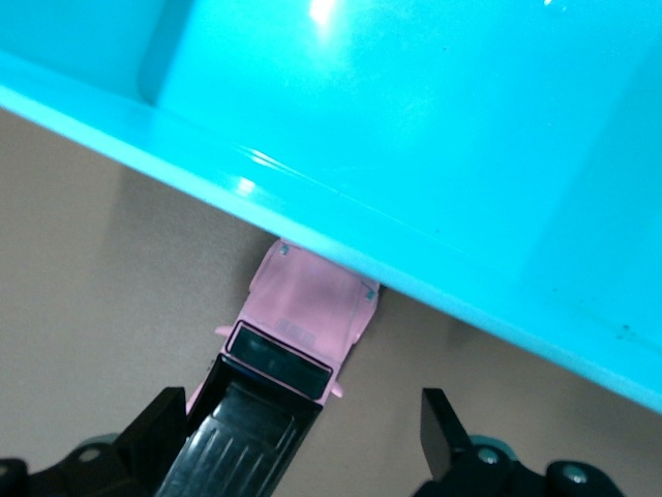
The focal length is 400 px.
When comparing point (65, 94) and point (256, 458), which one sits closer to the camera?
point (65, 94)

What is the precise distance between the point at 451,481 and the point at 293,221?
7.2 cm

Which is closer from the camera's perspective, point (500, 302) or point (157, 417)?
point (500, 302)

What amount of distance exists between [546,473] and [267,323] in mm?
88

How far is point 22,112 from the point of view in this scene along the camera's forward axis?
0.271ft

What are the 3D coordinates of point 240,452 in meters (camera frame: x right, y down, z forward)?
(-0.031, 0.067, 0.132)

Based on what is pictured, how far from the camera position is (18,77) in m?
0.094

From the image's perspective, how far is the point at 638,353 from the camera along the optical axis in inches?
4.95

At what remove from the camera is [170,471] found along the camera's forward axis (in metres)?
0.134

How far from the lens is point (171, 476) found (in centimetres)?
13.4

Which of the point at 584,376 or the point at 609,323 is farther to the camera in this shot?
the point at 609,323

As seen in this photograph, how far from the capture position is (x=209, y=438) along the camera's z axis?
0.132 meters

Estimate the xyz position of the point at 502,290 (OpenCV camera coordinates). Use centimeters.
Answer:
(5.1, 1.2, 12.2)

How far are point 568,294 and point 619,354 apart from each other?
0.047 metres

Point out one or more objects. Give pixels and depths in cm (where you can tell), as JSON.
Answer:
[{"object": "bin wall", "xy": [309, 213]}, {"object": "jeep", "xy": [301, 320], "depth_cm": 13.4}]

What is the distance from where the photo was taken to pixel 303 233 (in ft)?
0.280

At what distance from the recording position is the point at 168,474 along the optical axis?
0.134m

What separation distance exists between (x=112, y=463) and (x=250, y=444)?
0.042 m
